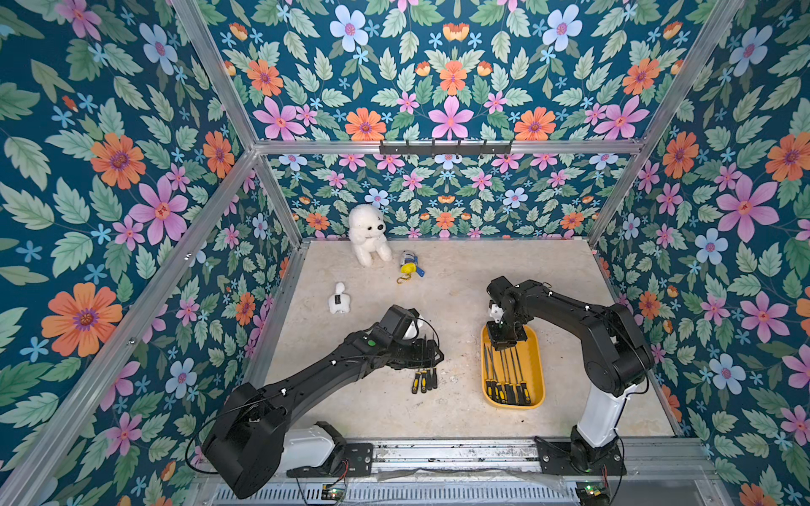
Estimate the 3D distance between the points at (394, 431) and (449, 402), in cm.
16.3
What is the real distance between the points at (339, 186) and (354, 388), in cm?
66.6
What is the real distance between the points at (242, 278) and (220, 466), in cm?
64.1
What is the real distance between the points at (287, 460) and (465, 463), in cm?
43.6
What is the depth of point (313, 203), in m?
1.138
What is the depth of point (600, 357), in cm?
50.1
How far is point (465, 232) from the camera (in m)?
1.247
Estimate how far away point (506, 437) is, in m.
0.803
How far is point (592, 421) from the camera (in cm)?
61.8
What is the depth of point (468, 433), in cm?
79.8
